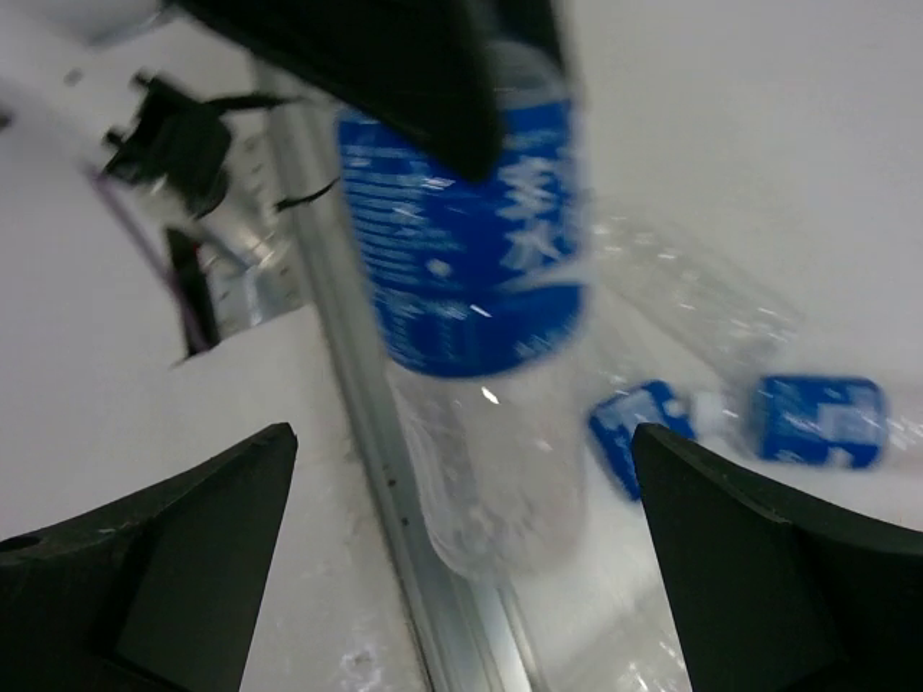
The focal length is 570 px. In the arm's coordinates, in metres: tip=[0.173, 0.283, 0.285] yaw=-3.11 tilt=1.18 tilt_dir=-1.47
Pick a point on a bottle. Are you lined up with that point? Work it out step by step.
Bottle: at (802, 418)
Going straight down, the gripper lands at: (530, 506)
Gap right in the picture ≈ 0.179 m
Gap up in the picture ≈ 0.047 m
Picture right, in the arm's axes = (cos(yaw), sin(yaw)) = (cos(-3.11), sin(-3.11)) = (-1.000, -0.032)
Picture up, in the arm's axes = (-sin(yaw), cos(yaw)) = (0.032, -1.000)
Move = gap right × picture right + gap up × picture up = 0.179 × (-1.000, -0.032) + 0.047 × (0.032, -1.000) = (-0.177, -0.053) m
Goal = tip + move = (0.173, 0.283) + (-0.177, -0.053) = (-0.004, 0.230) m
Length of the move = √((-0.177)² + (-0.053)²) = 0.185 m
Lined up (within 0.02 m)? 0.185 ≥ 0.02, so no
